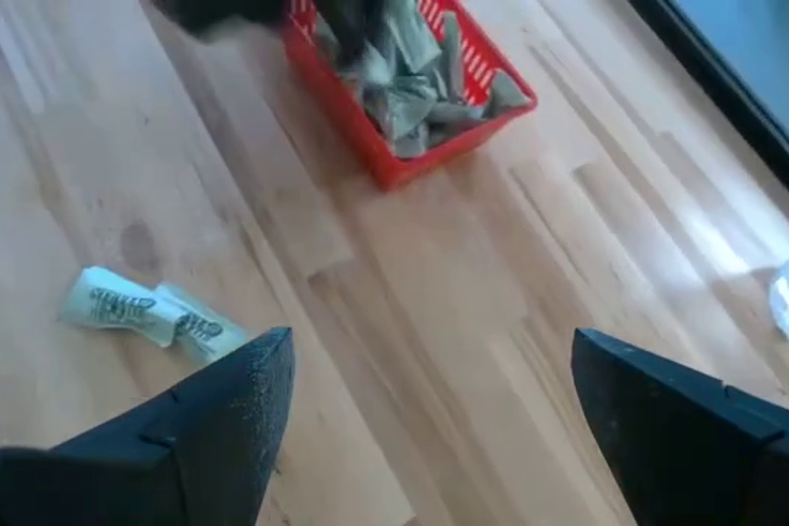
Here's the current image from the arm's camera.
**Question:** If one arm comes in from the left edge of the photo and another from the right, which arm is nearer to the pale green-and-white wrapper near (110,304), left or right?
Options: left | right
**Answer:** left

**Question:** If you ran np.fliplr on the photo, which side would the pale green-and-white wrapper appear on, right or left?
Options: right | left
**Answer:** right

